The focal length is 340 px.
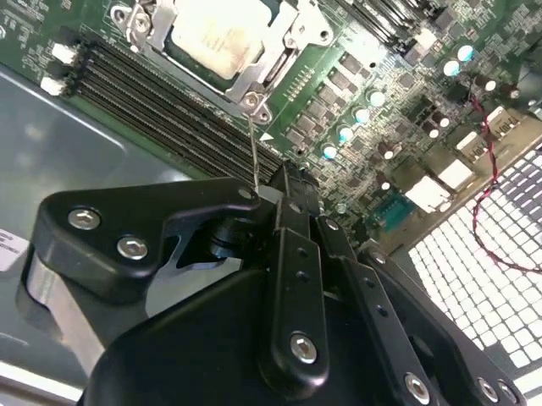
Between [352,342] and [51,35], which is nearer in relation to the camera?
[352,342]

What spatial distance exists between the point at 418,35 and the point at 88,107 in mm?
188

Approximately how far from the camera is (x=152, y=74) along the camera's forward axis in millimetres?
191

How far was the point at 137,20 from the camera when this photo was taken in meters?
0.173

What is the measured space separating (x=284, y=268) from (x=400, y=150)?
16.1cm

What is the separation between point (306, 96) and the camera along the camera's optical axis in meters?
0.196

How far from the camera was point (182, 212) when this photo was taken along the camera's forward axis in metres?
0.088

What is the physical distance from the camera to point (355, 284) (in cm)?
8.9

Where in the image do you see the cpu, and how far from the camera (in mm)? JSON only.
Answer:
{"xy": [212, 38], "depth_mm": 174}

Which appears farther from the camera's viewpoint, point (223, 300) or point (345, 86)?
point (345, 86)

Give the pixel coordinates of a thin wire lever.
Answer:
(255, 153)

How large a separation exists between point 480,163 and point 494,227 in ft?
0.146

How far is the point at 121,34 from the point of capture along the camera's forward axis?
18.1 cm

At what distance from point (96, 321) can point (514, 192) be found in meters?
0.190

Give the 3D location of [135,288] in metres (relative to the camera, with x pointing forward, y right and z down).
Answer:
(0.068, -0.027, 0.018)

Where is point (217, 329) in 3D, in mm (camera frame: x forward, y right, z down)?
(66, -10, 25)

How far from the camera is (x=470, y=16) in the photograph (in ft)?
0.568

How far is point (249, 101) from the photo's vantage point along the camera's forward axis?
0.194m

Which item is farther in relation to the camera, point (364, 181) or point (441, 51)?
point (364, 181)

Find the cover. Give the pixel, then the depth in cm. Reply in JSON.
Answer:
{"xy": [268, 66], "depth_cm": 18.3}
